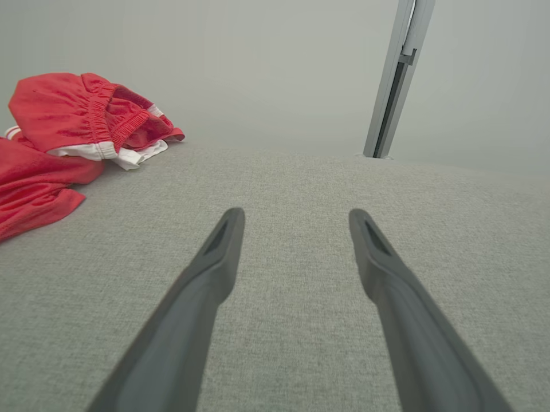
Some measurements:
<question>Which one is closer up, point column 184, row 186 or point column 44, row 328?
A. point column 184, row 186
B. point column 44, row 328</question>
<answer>B</answer>
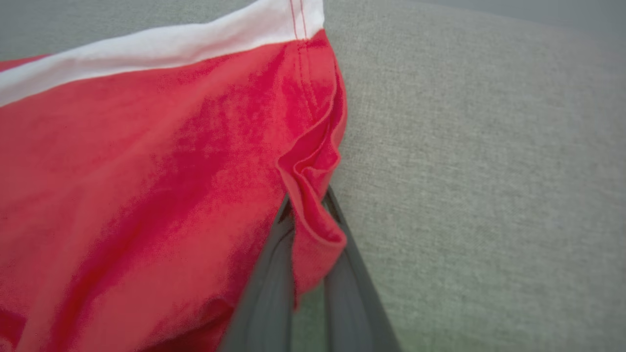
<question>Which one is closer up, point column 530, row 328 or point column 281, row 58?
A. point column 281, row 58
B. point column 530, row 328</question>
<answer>B</answer>
